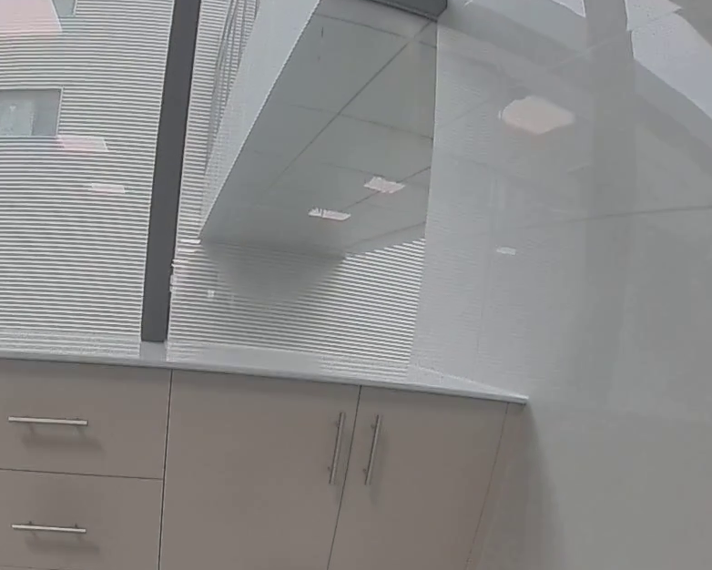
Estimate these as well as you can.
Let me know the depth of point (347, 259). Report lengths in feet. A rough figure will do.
5 feet

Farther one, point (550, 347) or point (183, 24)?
Point (183, 24)

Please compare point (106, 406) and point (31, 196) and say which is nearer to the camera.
Point (106, 406)

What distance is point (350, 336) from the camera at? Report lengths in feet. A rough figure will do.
5 feet

